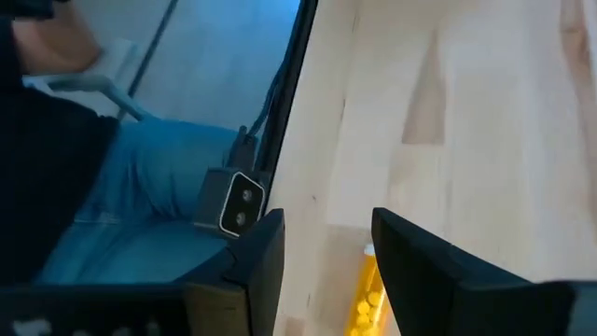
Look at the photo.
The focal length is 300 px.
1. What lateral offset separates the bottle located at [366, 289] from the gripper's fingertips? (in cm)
2.9 cm to the right
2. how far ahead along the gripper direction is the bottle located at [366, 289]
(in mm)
~62 mm
